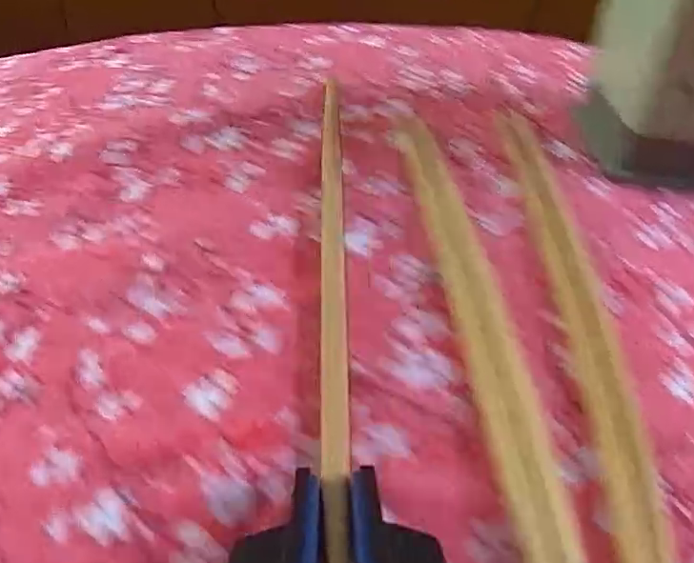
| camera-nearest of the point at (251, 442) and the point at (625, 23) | point at (251, 442) |
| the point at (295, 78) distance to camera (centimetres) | 24.6 |
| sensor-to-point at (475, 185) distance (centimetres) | 19.8 |
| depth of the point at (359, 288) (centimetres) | 16.4 |
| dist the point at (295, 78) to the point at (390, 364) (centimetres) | 15.2 |
